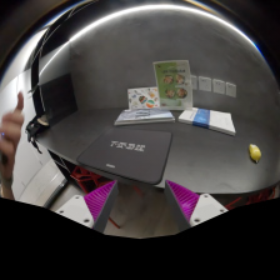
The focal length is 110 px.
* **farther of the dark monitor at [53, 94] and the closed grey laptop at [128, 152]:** dark monitor
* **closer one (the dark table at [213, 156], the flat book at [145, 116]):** dark table
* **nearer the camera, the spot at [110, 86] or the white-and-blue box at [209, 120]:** white-and-blue box at [209, 120]
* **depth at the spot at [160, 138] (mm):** 400
